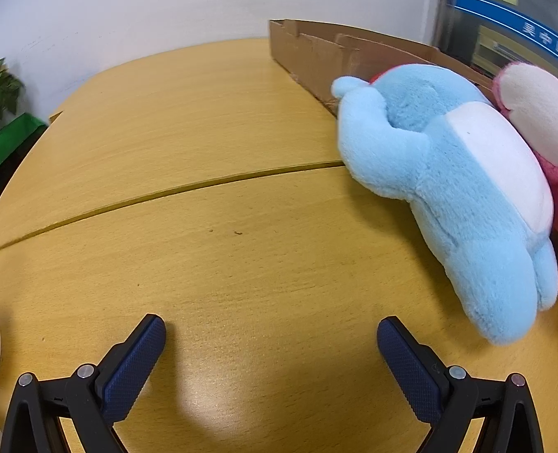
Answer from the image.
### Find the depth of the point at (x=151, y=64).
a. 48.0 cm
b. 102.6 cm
a

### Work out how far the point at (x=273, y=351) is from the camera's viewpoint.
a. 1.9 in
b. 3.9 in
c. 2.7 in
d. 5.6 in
b

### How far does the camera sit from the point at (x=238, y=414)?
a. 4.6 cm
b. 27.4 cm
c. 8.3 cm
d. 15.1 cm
c

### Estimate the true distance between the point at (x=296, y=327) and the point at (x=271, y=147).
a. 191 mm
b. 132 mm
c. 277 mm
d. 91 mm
b

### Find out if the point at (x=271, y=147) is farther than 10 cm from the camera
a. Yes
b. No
a

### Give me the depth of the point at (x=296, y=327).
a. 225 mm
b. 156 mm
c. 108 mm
c

